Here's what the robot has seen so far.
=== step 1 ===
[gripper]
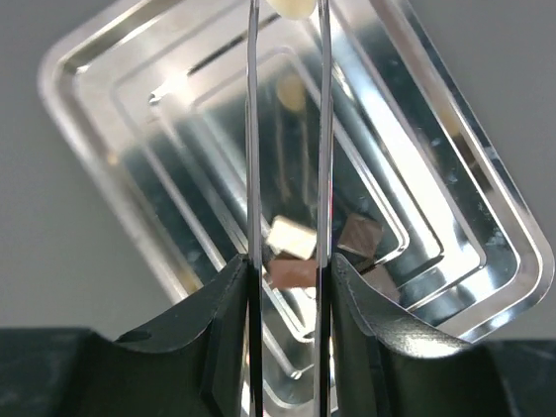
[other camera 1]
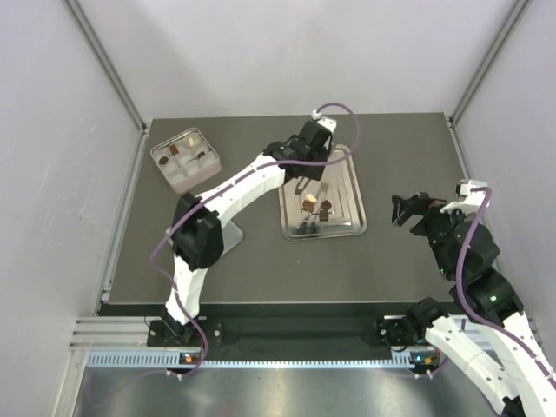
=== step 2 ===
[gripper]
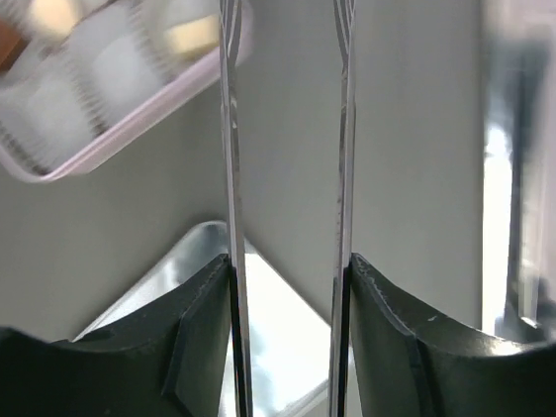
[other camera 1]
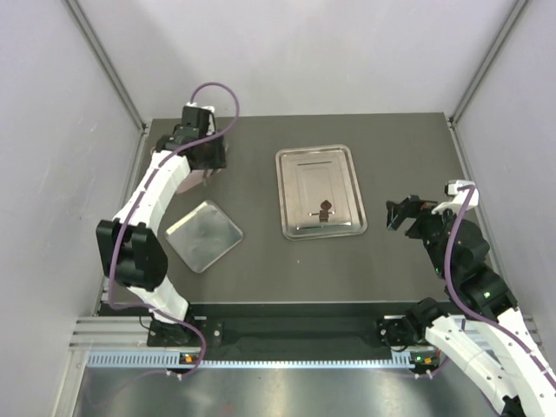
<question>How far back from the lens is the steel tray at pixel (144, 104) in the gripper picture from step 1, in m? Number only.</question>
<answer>0.292</answer>
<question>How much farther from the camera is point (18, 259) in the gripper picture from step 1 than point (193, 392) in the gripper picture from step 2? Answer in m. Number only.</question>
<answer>0.218</answer>
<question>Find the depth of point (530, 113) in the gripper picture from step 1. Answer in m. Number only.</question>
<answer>0.279</answer>
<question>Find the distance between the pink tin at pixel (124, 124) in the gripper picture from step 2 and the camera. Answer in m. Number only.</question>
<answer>0.255</answer>
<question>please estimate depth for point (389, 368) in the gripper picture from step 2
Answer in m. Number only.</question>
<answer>0.081</answer>
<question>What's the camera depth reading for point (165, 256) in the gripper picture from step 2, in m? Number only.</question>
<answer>0.323</answer>
